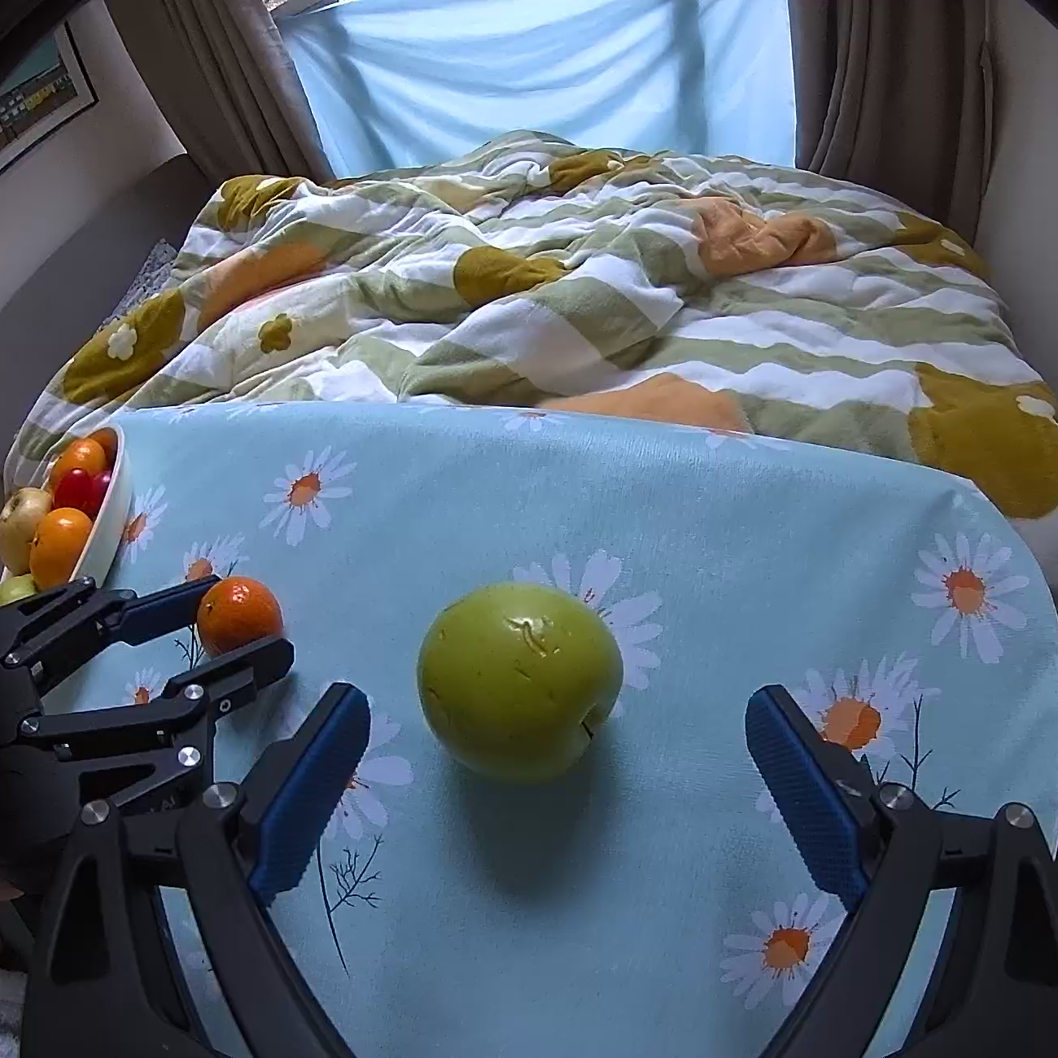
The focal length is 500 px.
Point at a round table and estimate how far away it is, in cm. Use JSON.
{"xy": [635, 505], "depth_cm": 18.5}
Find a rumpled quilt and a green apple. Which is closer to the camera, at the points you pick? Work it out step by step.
Rumpled quilt: at (594, 286), depth ≈ 45.2 cm
Green apple: at (520, 680), depth ≈ 11.0 cm
Compare the depths: 11.0 < 45.2
Closer: green apple
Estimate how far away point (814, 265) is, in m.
0.523
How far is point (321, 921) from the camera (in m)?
0.127
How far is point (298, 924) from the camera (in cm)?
12.6
